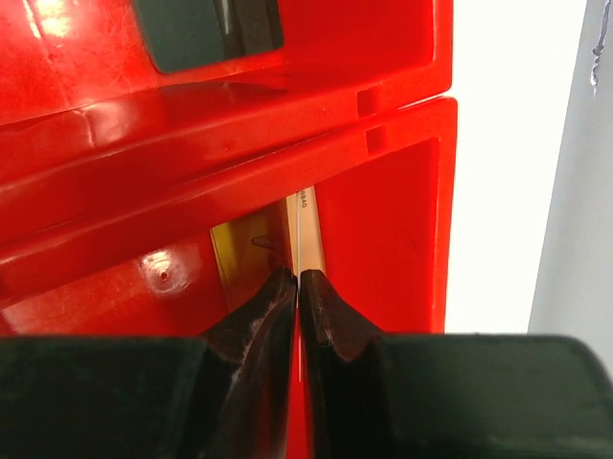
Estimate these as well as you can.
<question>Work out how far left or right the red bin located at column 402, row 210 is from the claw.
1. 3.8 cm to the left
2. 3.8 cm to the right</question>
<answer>2</answer>
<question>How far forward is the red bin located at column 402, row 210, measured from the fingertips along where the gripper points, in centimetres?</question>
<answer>1.0 cm.</answer>
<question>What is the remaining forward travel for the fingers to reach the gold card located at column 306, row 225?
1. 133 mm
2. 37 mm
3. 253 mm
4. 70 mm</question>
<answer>2</answer>
